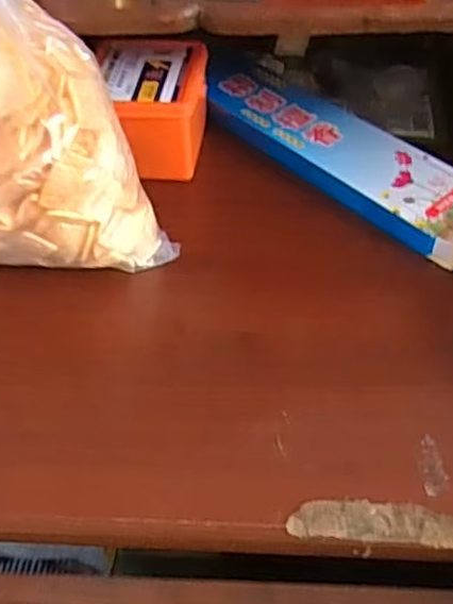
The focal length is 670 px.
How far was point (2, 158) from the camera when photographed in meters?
0.378

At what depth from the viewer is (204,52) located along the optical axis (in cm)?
53.5

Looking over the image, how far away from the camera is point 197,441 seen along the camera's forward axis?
38.1cm

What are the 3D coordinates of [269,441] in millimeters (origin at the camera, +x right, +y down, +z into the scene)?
(24, 79, 376)

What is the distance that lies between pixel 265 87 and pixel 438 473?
0.365 m

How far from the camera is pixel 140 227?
45.0cm

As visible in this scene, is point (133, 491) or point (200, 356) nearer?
point (133, 491)

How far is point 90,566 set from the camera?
1.453 feet

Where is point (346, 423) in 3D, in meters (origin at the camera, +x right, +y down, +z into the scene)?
(0.068, 0.069, 0.381)

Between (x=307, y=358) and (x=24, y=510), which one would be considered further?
(x=307, y=358)

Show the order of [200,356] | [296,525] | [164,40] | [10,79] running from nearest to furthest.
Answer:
[296,525] < [10,79] < [200,356] < [164,40]

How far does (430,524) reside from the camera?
34.0 cm

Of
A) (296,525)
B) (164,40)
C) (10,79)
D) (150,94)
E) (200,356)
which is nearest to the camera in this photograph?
(296,525)

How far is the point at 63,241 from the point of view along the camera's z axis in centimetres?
42.2

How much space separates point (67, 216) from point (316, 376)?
7.12 inches

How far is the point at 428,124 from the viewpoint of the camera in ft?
1.855

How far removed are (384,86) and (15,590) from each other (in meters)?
0.487

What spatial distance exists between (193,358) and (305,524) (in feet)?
0.418

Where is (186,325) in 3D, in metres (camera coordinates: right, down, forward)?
(-0.026, 0.016, 0.440)

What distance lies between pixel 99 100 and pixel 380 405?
0.243 meters

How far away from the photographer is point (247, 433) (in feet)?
1.253

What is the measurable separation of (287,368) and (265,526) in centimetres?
10.1

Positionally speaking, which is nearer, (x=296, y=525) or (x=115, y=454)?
(x=296, y=525)
